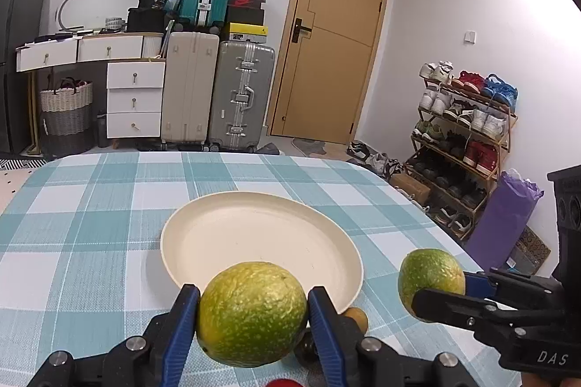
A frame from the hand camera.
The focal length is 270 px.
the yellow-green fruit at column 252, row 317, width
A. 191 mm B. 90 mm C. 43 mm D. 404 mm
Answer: C
